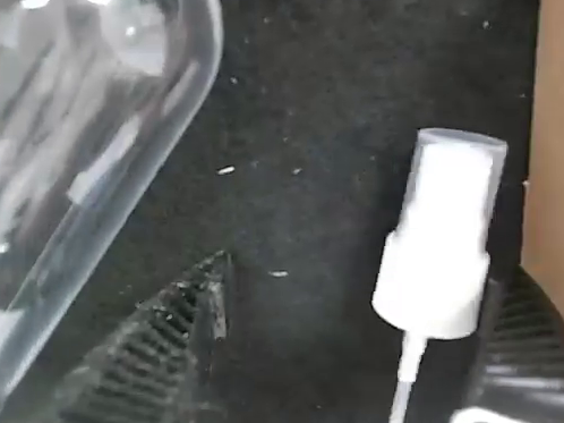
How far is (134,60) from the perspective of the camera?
0.104 m

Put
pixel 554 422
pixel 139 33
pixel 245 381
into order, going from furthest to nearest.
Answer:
1. pixel 245 381
2. pixel 139 33
3. pixel 554 422

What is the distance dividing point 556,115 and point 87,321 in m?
0.114

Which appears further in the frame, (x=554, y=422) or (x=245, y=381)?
(x=245, y=381)

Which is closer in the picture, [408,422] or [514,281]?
[514,281]

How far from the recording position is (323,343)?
133mm

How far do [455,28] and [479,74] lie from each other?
1.1cm

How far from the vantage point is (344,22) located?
10.5 cm

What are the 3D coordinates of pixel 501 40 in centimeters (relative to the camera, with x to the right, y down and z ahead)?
(4.6, -3.6, 10.8)

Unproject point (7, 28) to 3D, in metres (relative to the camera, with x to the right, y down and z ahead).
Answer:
(-0.053, -0.035, 0.100)

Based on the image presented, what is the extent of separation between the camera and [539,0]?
0.106m

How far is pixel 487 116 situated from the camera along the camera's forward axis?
11.4 cm

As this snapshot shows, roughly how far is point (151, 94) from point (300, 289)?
0.188 feet

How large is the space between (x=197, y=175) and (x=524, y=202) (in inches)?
3.00

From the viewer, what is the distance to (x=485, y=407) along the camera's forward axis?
0.265 ft

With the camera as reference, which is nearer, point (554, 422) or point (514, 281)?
point (554, 422)

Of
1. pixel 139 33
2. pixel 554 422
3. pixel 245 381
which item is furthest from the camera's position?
pixel 245 381

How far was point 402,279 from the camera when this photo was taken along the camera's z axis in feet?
0.331

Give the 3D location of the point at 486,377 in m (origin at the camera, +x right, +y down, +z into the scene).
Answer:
(0.034, 0.028, 0.087)

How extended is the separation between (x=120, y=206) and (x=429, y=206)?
0.066 metres

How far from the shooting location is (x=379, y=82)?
0.359 ft

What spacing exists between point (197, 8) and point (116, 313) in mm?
73

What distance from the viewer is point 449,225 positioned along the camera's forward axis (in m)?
0.095
